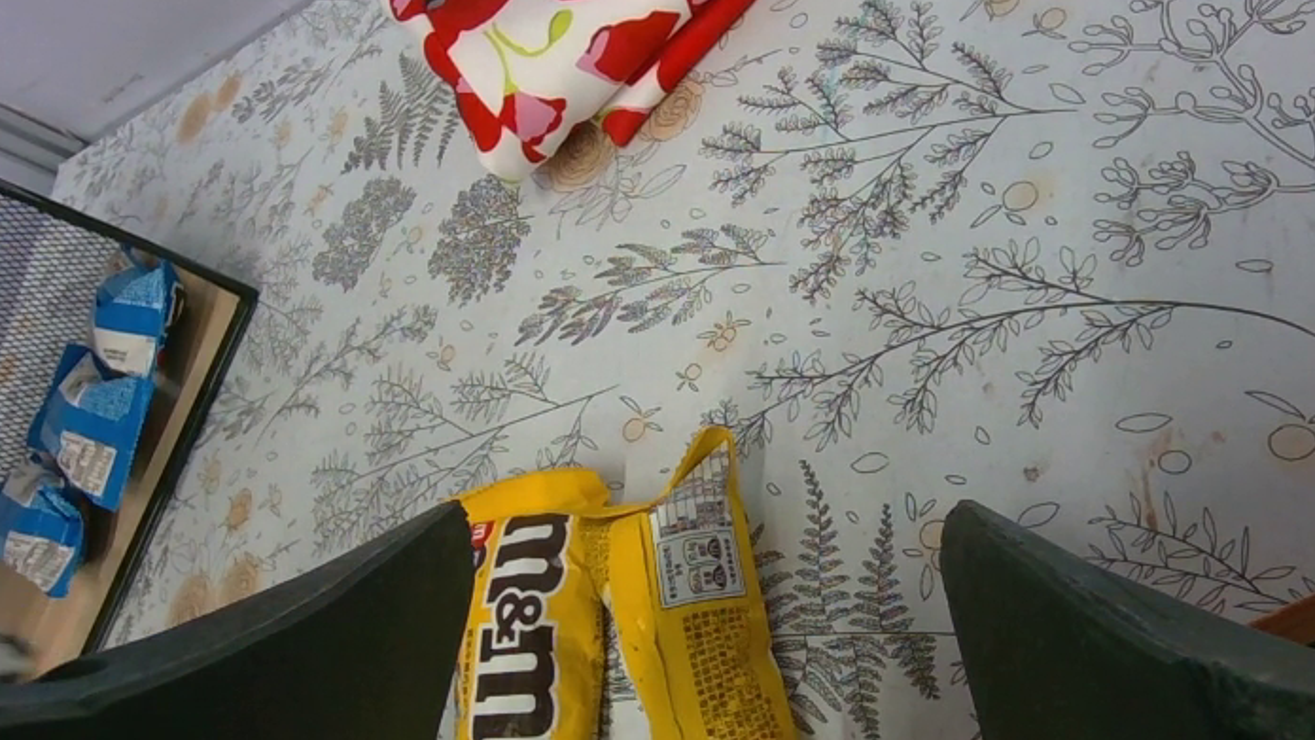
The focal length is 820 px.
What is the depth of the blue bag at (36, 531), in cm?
40.2
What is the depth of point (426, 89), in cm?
39.7
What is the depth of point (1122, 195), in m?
0.204
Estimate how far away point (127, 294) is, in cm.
40.8
